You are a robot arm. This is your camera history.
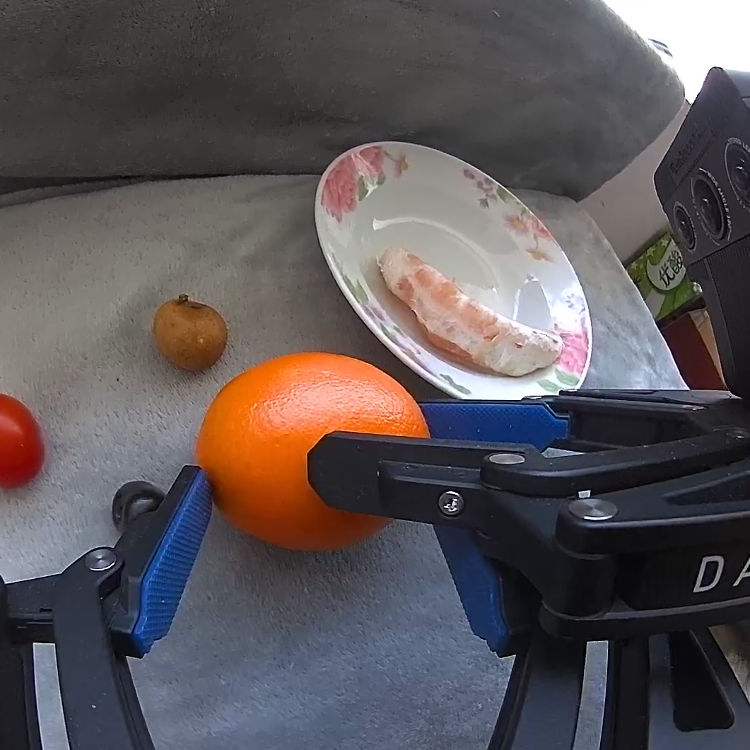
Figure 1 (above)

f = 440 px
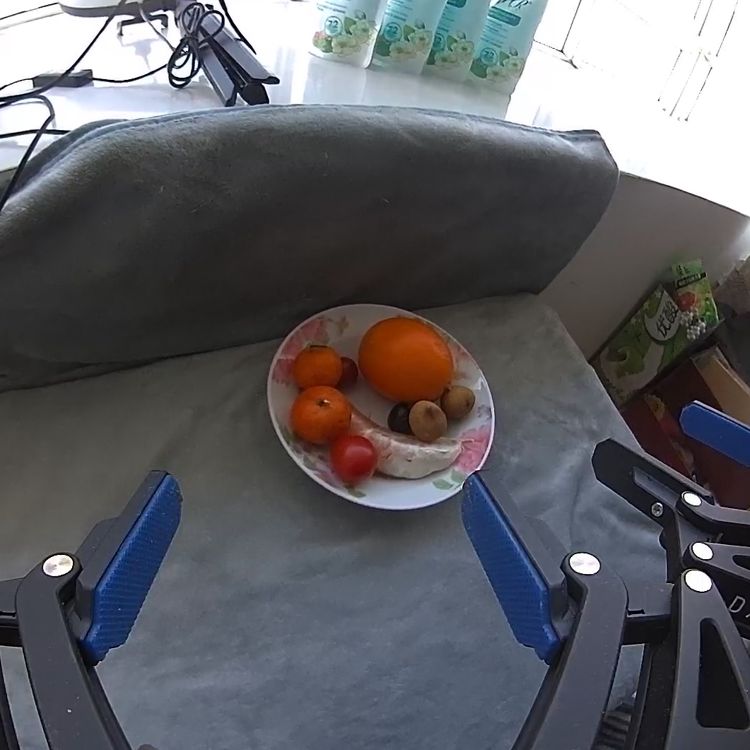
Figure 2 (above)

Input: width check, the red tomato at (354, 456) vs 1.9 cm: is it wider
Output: Yes
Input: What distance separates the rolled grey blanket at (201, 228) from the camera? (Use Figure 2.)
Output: The rolled grey blanket at (201, 228) lies at roughly 24.9 cm from the camera.
